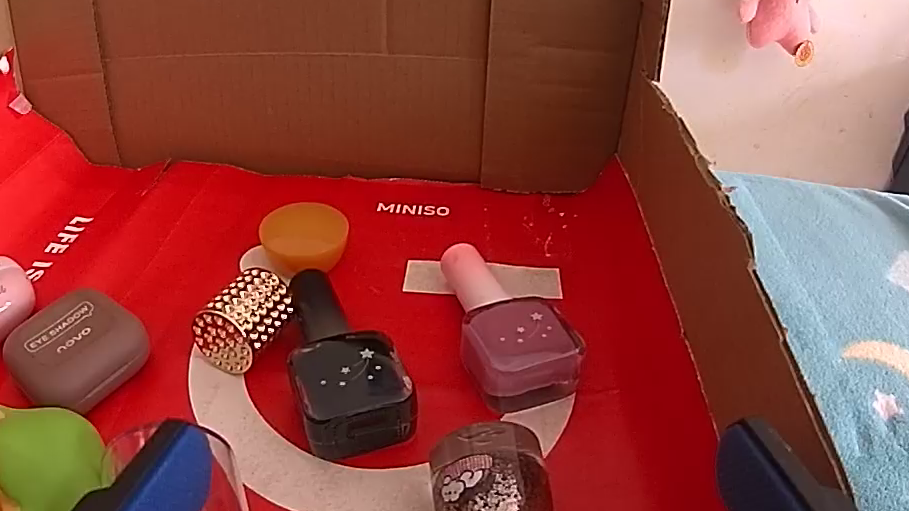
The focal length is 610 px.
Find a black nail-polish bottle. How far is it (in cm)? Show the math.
Location: (351, 382)
Edges: (289, 374), (392, 345)
Size in pixels = sqrt((392 - 289)**2 + (374 - 345)**2) = 107 px
Real size ~ 3.3 cm
Distance from the camera = focal length * real size / size in pixels = 610 * 3.3 / 107 = 18.8 cm
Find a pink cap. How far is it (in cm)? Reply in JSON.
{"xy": [468, 273], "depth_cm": 23.2}
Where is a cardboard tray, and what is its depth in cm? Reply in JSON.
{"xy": [490, 52], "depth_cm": 27.4}
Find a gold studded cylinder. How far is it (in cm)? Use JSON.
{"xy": [251, 310], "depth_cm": 19.5}
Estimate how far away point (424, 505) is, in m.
0.16
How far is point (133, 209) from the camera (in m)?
0.28
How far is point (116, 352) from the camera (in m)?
0.18
